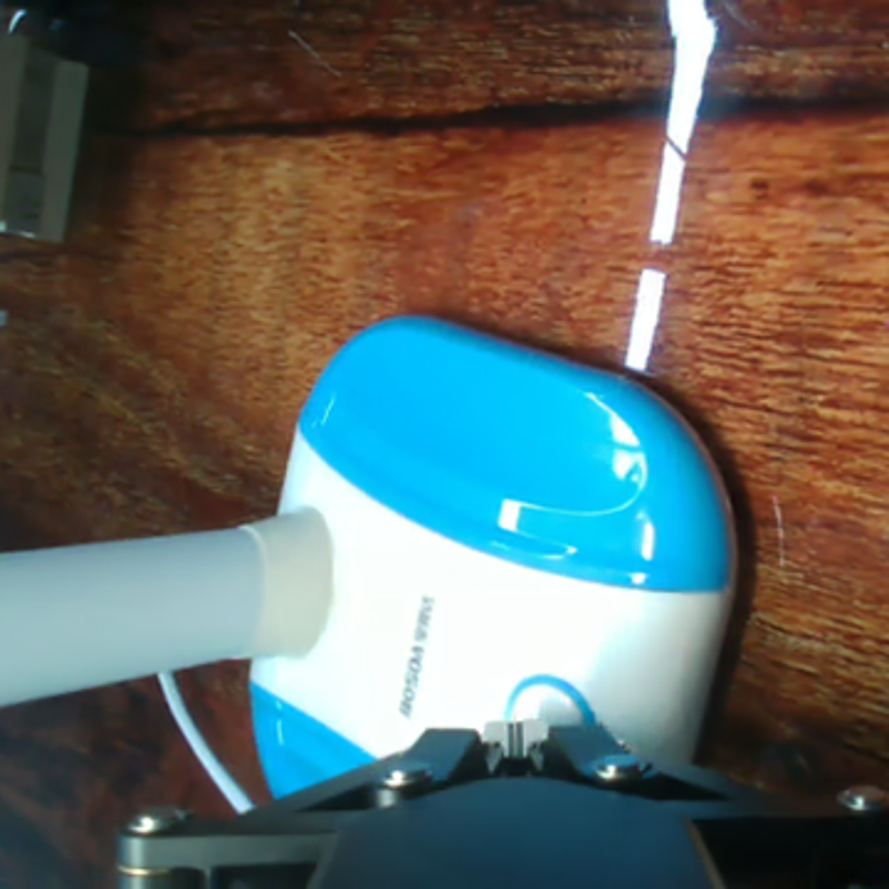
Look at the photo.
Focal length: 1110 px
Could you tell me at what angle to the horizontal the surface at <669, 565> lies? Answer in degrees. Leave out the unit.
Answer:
27
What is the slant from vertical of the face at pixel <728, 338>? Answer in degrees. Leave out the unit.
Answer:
90
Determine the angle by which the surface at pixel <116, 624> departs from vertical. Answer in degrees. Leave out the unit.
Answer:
0
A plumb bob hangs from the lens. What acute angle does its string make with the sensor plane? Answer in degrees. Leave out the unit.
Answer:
47
